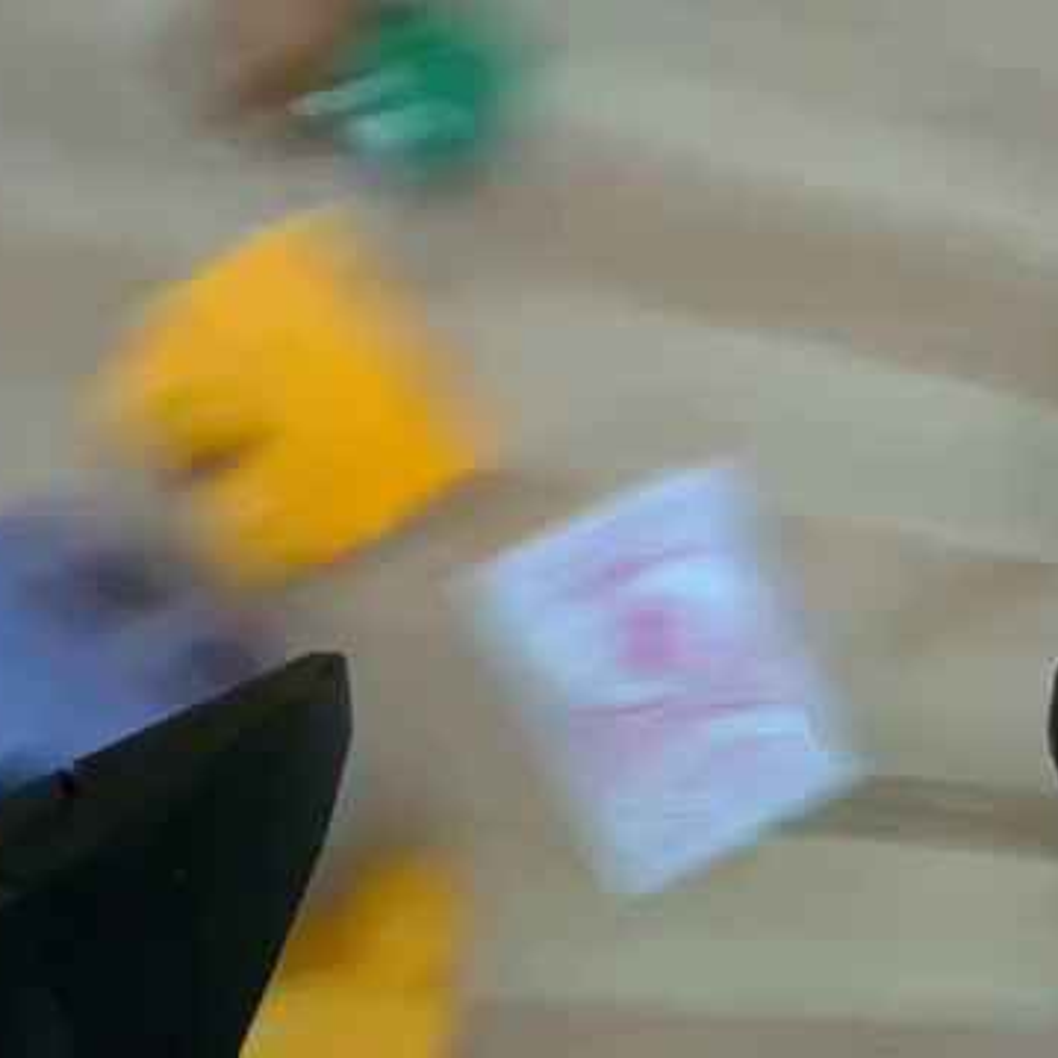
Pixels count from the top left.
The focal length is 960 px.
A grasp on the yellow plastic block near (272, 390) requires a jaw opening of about 0.060 meters.
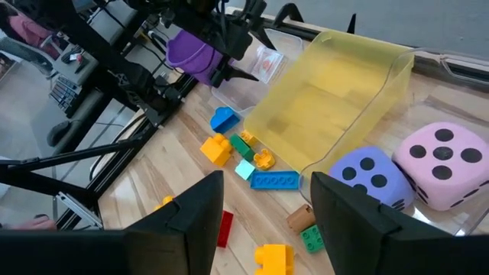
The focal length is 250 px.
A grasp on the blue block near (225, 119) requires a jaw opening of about 0.063 meters.
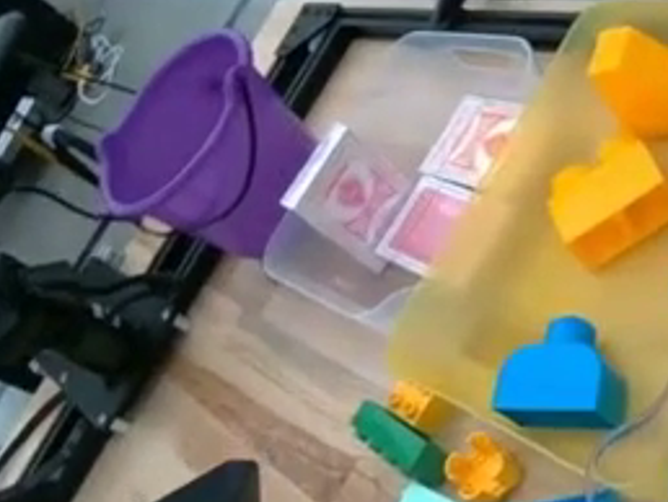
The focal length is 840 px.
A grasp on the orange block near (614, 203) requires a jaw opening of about 0.063 meters.
